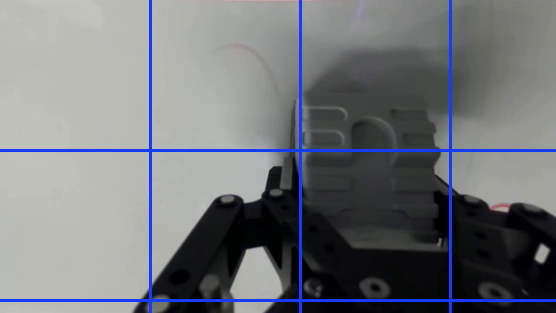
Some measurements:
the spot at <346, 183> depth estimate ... 13 cm.
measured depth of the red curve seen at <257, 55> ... 16 cm.
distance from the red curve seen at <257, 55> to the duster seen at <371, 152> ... 8 cm.
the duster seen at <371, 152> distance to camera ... 13 cm.
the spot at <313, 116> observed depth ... 14 cm.
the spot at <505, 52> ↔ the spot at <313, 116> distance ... 12 cm.
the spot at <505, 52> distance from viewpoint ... 17 cm.
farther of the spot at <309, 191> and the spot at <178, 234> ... The spot at <178, 234>.
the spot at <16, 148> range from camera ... 16 cm.
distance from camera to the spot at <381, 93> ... 17 cm.
